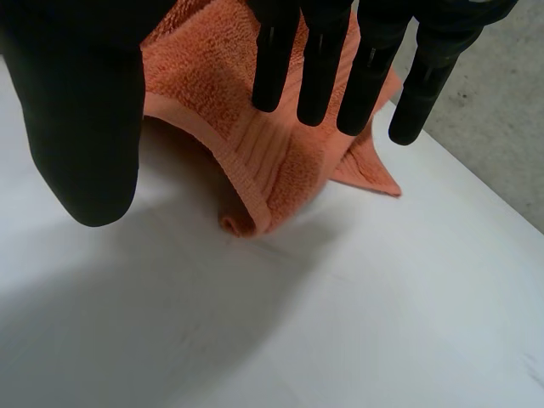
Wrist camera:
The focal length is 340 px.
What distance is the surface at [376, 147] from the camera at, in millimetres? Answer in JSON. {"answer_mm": 355}
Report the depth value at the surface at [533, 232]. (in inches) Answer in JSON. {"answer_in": 19.2}
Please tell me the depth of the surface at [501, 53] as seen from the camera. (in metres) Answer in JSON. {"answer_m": 0.489}
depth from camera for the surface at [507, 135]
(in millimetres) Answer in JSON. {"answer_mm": 509}
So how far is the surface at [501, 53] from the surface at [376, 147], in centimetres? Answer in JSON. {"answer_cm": 30.9}
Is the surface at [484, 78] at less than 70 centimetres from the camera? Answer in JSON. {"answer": true}
